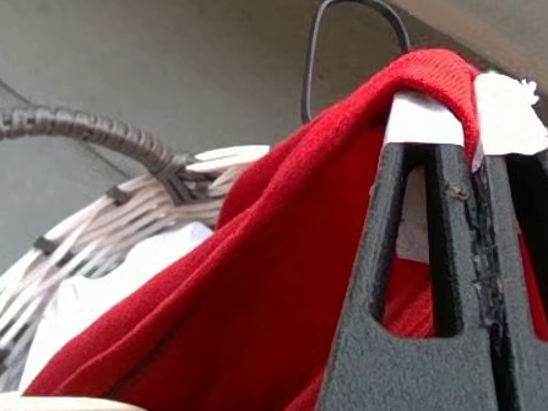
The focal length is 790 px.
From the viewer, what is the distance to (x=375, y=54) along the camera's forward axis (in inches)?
29.33

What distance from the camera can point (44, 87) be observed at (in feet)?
2.69

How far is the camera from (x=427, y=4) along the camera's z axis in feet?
2.11

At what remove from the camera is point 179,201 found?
38.9 cm

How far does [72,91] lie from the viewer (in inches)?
31.94

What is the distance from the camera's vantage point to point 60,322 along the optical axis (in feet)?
1.27

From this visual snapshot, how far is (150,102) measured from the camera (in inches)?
30.91

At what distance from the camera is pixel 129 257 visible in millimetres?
393

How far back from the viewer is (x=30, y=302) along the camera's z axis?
1.290 ft
